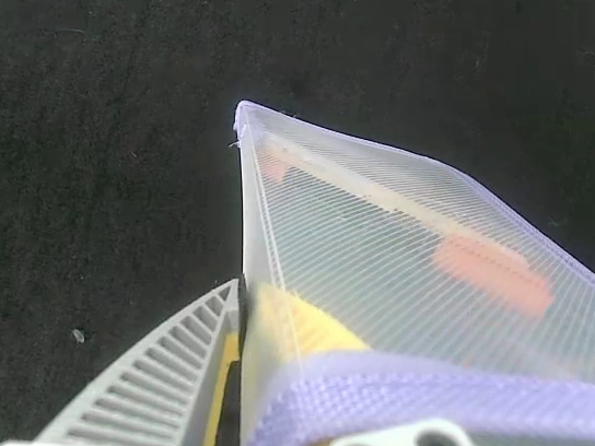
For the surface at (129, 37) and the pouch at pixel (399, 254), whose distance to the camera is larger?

The surface at (129, 37).

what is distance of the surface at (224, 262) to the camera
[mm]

Around 265 mm.

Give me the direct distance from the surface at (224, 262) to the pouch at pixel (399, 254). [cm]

Around 9.7 cm.

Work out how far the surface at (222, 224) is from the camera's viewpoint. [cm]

Around 26.4 cm.

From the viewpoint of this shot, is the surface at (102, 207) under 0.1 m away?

No.

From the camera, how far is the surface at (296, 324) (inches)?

Around 4.5 in.

